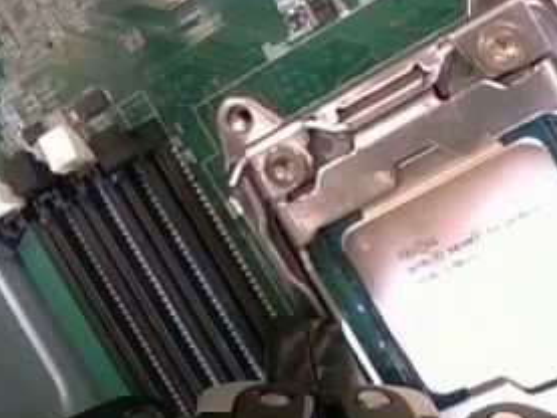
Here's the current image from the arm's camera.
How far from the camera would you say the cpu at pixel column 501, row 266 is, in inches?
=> 5.9 in
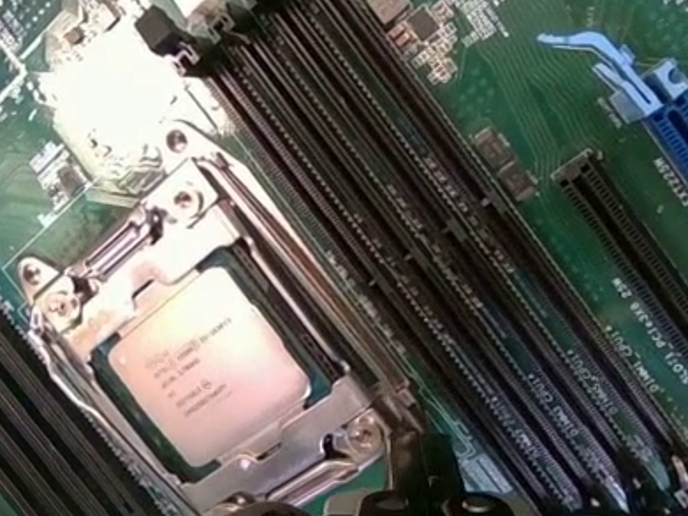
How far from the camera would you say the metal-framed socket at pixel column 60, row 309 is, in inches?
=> 7.0 in
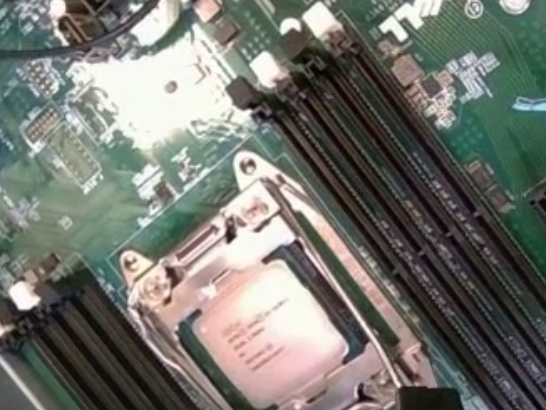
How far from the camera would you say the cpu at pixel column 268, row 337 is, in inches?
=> 8.4 in
